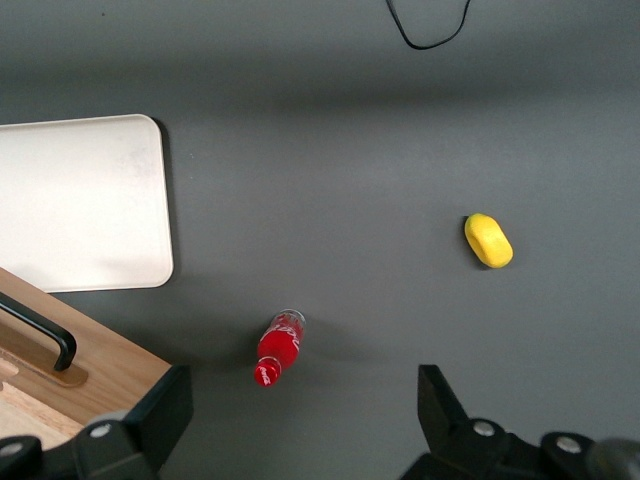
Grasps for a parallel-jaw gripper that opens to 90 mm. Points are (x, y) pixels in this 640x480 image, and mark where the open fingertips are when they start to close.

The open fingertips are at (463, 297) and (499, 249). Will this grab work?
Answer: No

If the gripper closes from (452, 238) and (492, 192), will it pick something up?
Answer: No

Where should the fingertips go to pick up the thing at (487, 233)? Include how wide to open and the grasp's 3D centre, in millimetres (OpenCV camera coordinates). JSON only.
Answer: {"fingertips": [[479, 269], [493, 211]], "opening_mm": 87, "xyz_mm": [239, 1, 568]}

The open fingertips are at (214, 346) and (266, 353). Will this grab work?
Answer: No

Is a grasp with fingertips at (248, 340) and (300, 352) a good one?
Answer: No

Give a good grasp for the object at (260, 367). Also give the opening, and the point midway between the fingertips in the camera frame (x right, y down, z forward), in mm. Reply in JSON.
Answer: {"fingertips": [[252, 356], [289, 373]], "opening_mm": 49, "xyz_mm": [-64, 147, 455]}

